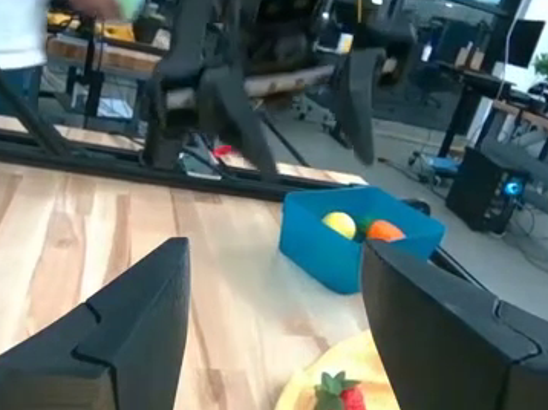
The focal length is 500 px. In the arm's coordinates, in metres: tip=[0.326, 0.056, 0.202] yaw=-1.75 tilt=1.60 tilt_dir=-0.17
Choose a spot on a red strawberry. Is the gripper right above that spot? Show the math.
Red strawberry: pixel (340, 404)
Spot straight below the gripper: below the image
Error right in the image ≈ 0.103 m
Error up in the image ≈ 0.175 m
Image right, in the arm's axes = (cos(yaw), sin(yaw)) = (cos(-1.75), sin(-1.75)) = (-0.178, -0.984)
Image up, in the arm's axes = (-sin(yaw), cos(yaw)) = (0.984, -0.178)
Move = error right × image right + error up × image up = 0.103 × (-0.178, -0.984) + 0.175 × (0.984, -0.178) = (0.154, -0.133) m
Goal = tip + move = (0.326, 0.056) + (0.154, -0.133) = (0.480, -0.077) m
Length of the move = √(0.154² + (-0.133)²) = 0.203 m
Lined up (within 0.02 m)? 0.203 ≥ 0.02, so no
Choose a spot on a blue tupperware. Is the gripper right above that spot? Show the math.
Blue tupperware: pixel (326, 253)
Spot straight below the gripper: below the image
Error right in the image ≈ 0.124 m
Error up in the image ≈ 0.382 m
Image right, in the arm's axes = (cos(yaw), sin(yaw)) = (cos(-1.75), sin(-1.75)) = (-0.178, -0.984)
Image up, in the arm's axes = (-sin(yaw), cos(yaw)) = (0.984, -0.178)
Move = error right × image right + error up × image up = 0.124 × (-0.178, -0.984) + 0.382 × (0.984, -0.178) = (0.354, -0.190) m
Goal = tip + move = (0.326, 0.056) + (0.354, -0.190) = (0.680, -0.134) m
Length of the move = √(0.354² + (-0.190)²) = 0.402 m
Lined up (within 0.02 m)? 0.402 ≥ 0.02, so no
